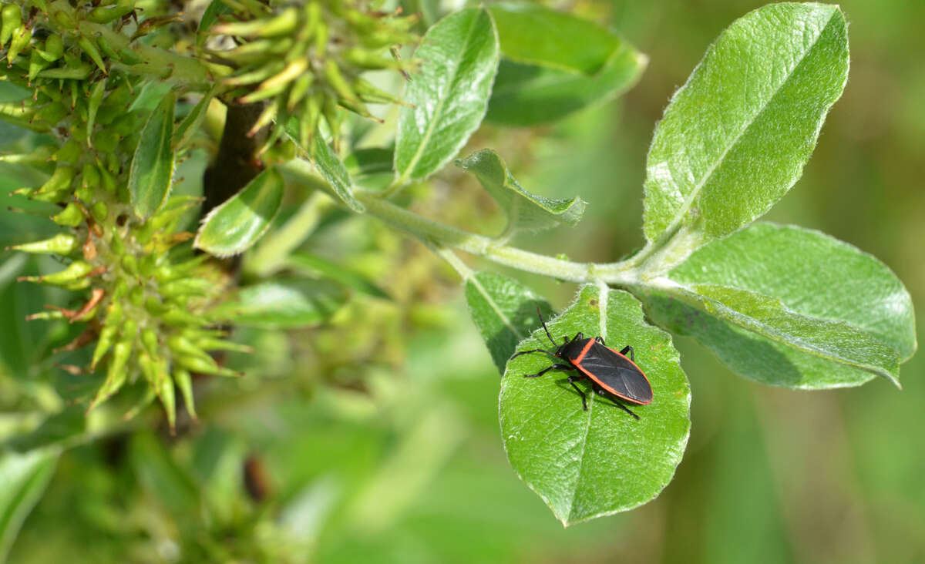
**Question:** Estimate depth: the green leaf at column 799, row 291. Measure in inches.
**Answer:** roughly 5.4 in

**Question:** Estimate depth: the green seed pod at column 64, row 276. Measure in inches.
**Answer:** roughly 5.1 in

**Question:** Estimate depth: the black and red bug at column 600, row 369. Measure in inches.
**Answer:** roughly 5.2 in

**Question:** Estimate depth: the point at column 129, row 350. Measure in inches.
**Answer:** roughly 5.3 in

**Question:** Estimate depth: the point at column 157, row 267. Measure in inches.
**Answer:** roughly 5.3 in

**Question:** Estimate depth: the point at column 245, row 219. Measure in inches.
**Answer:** roughly 5.2 in

